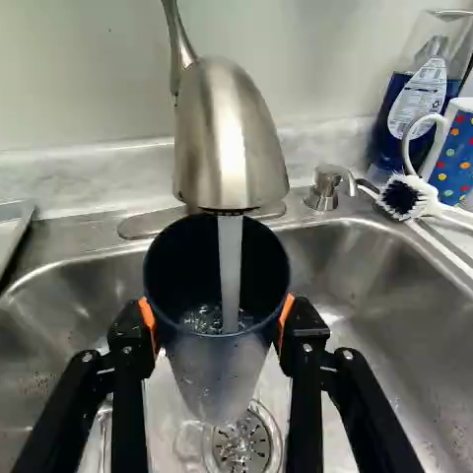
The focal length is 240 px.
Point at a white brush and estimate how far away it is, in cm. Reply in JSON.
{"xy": [406, 197], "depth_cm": 32.3}
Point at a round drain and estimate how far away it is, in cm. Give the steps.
Position in the image: (246, 445)
Edge pixels: (206, 436), (280, 436)
Apparent size = 280 - 206 = 74 px
Real size ≈ 10.6 cm
Distance = focal length · real size / apparent size = 240 · 10.6 / 74 = 34.4 cm
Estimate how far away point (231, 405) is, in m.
0.15
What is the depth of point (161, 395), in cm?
37.1
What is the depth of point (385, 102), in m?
0.36
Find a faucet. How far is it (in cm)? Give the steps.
Position in the image: (329, 174)
Edge pixels: (325, 210), (341, 166)
Apparent size = √((341 - 325)² + (210 - 166)²) = 47 px
Real size ≈ 6.7 cm
Distance = focal length · real size / apparent size = 240 · 6.7 / 47 = 34.2 cm
